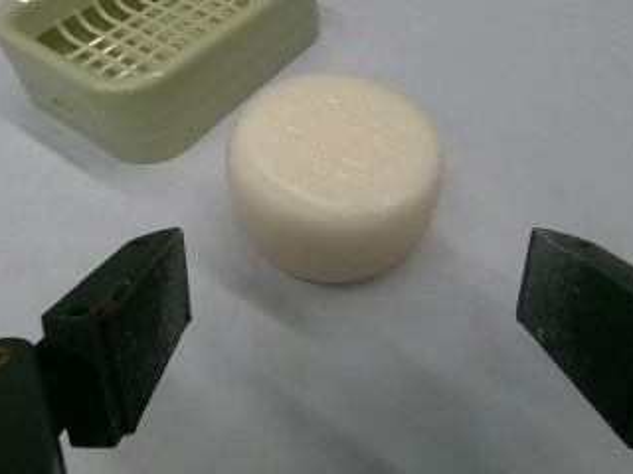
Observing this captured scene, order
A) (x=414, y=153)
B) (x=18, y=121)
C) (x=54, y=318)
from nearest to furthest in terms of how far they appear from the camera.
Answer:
(x=54, y=318)
(x=414, y=153)
(x=18, y=121)

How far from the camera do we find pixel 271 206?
0.377ft

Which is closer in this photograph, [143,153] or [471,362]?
[471,362]

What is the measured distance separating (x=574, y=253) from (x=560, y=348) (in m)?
0.019

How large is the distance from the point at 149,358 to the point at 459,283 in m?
0.101

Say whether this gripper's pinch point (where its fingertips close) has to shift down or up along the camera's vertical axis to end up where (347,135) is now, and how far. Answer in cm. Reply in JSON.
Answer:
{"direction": "up", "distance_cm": 3.6}

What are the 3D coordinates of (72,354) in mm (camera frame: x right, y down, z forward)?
(-36, 17, 63)

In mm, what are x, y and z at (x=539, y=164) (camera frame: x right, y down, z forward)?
(88, -29, 169)

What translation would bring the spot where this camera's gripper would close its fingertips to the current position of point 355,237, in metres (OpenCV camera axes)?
(0.001, -0.006, 0.002)

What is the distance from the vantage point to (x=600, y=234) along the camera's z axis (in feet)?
0.502

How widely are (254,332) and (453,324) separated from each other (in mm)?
62

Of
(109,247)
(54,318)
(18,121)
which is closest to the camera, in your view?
(54,318)

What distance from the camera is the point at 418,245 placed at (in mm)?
149

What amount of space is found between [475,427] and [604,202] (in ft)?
0.332

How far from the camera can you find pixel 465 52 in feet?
0.678

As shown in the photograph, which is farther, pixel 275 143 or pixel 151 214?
pixel 151 214

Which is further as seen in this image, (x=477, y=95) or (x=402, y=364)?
(x=477, y=95)

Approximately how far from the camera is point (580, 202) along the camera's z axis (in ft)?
0.525

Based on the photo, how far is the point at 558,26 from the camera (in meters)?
0.219

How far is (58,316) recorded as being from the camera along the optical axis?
62 millimetres

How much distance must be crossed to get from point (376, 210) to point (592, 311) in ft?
0.174

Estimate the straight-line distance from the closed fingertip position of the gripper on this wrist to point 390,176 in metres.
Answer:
0.025

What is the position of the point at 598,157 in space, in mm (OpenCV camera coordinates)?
(114, -32, 172)

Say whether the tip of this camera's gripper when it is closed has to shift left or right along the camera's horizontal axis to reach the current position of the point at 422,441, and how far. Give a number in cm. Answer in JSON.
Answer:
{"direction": "right", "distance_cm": 2.0}

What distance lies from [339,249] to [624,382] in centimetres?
6.8

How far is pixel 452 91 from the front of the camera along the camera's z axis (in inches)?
7.52

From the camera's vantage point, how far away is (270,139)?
4.82 inches
